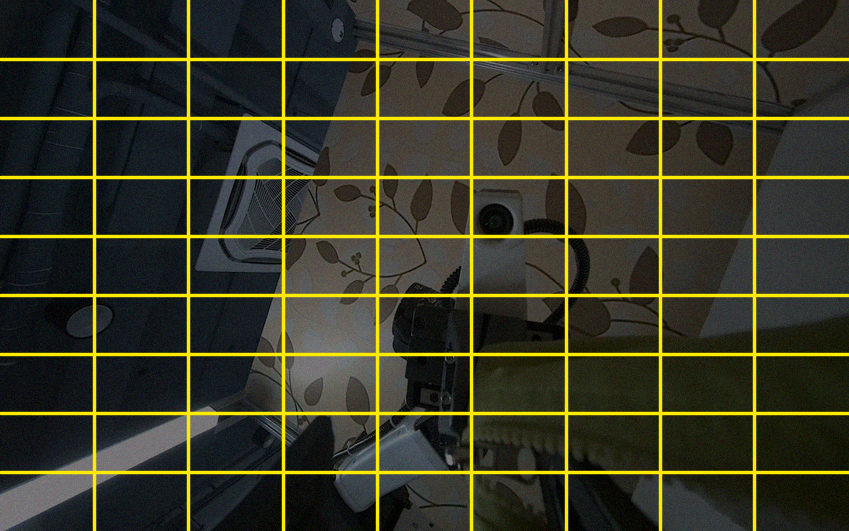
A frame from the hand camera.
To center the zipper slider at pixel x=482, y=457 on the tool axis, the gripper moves 18 millimeters to the right and 21 millimeters down.
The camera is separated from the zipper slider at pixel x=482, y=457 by 107 millimeters.
